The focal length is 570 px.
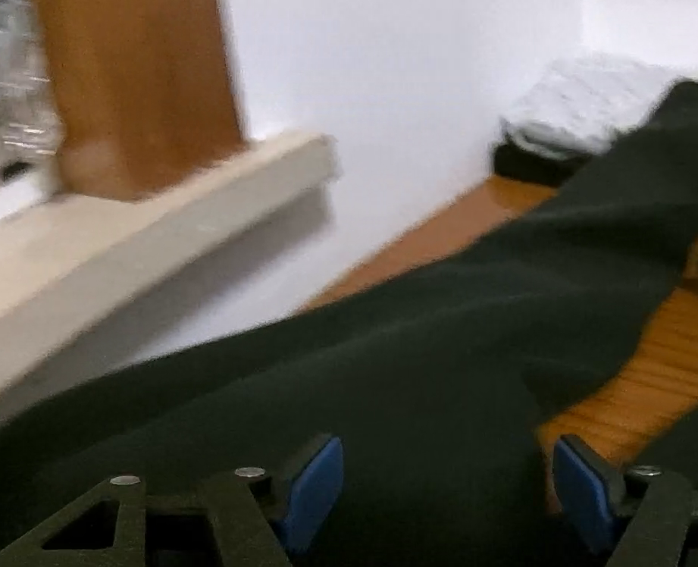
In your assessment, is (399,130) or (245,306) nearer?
(245,306)

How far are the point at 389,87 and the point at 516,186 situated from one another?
173mm

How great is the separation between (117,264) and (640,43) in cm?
67.1

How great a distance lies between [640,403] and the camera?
23.8cm

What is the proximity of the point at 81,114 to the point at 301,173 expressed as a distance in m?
0.120

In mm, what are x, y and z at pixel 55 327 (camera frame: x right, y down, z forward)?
(-117, 16, 201)

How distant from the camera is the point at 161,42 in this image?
23.8cm

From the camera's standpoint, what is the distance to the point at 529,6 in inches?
20.87

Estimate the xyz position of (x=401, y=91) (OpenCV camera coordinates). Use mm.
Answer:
(36, -146, 411)

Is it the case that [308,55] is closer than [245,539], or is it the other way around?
[245,539]

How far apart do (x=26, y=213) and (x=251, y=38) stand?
164 mm

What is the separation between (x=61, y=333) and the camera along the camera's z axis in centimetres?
20.4

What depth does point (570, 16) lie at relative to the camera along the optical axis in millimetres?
606

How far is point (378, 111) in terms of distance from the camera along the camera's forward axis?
1.296ft

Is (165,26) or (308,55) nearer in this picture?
(165,26)

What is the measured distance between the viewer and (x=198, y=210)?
24.8 cm

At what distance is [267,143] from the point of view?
0.302 metres

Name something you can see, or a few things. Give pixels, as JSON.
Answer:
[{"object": "window sill", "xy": [79, 277]}, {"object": "dark trousers", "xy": [405, 352]}]
